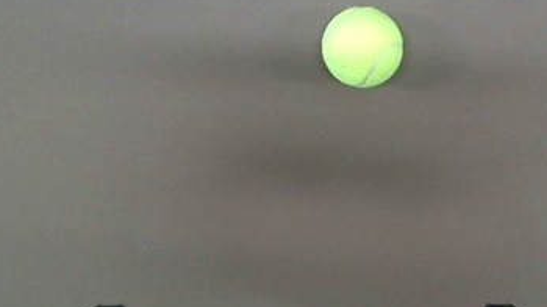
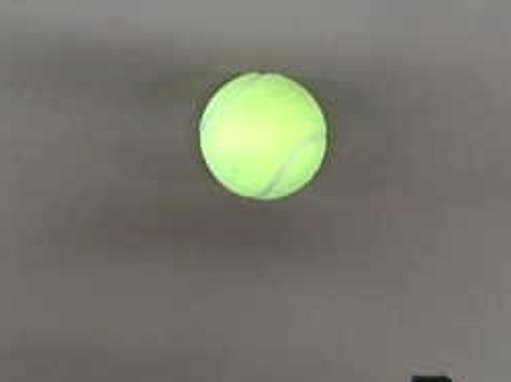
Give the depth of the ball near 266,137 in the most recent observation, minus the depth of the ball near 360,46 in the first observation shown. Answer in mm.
-79mm
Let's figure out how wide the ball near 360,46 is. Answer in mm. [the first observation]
66mm
